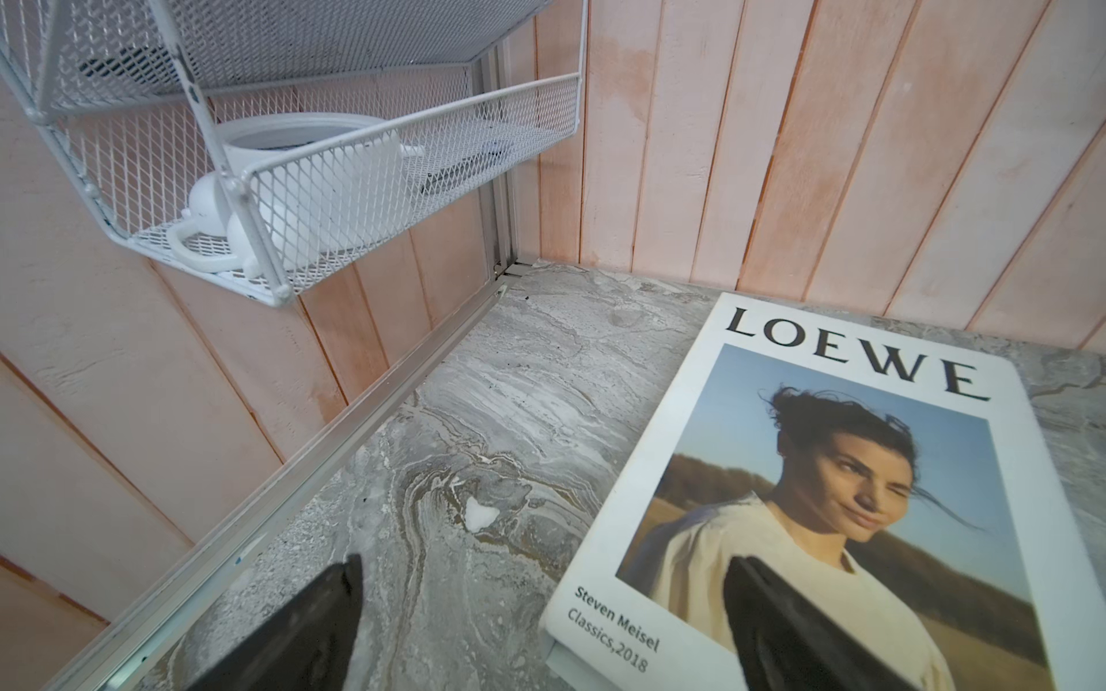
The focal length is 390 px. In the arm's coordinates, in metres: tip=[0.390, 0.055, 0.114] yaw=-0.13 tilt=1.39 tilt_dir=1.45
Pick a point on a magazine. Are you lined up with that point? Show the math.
Magazine: at (835, 536)
Going straight down, the gripper lands at: (550, 667)
Offset right in the image ≈ 0.121 m
Offset up in the image ≈ 0.041 m
Image right, in the arm's axes = (cos(yaw), sin(yaw)) = (cos(-0.13), sin(-0.13)) = (0.992, -0.130)
Image up, in the arm's axes = (-sin(yaw), cos(yaw)) = (0.130, 0.992)
Move = offset right × image right + offset up × image up = 0.121 × (0.992, -0.130) + 0.041 × (0.130, 0.992) = (0.125, 0.025) m
Target = tip + move = (0.390, 0.055) + (0.125, 0.025) = (0.515, 0.080) m
Distance to move = √(0.125² + 0.025²) = 0.127 m
Lined up (within 0.02 m)? 0.127 ≥ 0.02, so no
